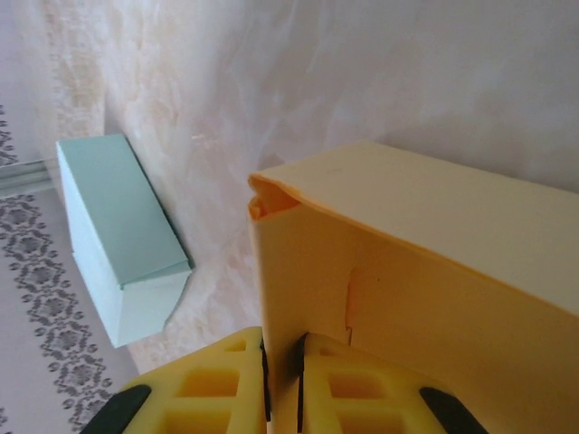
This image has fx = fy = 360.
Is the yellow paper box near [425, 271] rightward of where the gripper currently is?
yes
